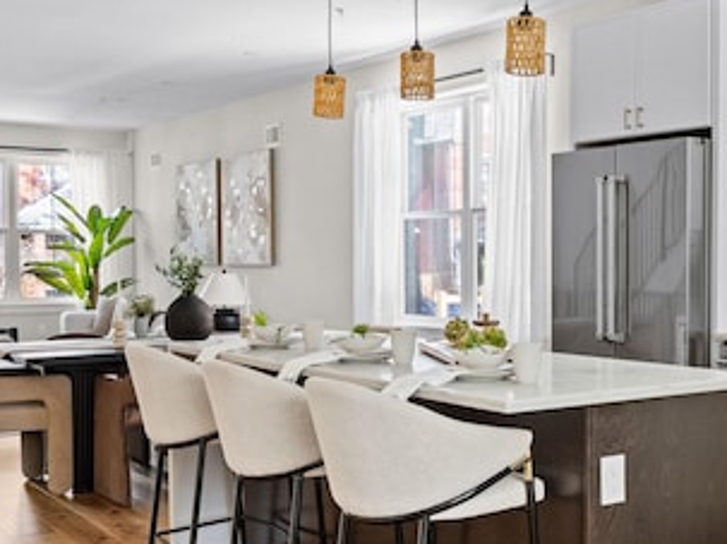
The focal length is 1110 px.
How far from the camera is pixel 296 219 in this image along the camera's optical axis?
28.9 feet

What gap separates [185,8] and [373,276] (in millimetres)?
2298

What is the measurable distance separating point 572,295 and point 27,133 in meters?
8.12

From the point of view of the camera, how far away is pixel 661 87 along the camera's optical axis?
15.8ft

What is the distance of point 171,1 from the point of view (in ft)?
20.3

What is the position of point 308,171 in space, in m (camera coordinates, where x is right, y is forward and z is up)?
(-0.42, 8.63, 0.78)

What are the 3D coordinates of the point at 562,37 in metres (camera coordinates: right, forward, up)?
(1.11, 6.07, 1.31)

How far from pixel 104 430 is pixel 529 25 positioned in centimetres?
328

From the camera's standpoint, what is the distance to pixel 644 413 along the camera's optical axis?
9.09 ft

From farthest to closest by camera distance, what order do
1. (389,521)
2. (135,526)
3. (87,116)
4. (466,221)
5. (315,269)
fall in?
(87,116) > (315,269) > (466,221) > (135,526) > (389,521)

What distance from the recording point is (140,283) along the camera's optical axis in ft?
38.8

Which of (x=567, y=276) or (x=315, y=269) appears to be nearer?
(x=567, y=276)

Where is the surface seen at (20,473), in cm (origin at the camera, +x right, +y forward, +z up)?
(-188, 631, -111)

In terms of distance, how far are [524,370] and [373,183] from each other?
4856mm

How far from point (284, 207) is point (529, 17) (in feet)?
18.8

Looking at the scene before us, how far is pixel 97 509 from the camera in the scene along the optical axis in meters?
5.34

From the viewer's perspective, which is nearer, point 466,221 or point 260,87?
point 466,221

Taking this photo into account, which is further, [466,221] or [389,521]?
[466,221]

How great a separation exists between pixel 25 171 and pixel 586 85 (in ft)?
26.2

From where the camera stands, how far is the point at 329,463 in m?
2.75

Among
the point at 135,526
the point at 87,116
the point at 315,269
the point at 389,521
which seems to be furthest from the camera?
the point at 87,116

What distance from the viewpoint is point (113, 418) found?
5.55 m

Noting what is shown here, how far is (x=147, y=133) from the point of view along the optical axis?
11696 millimetres
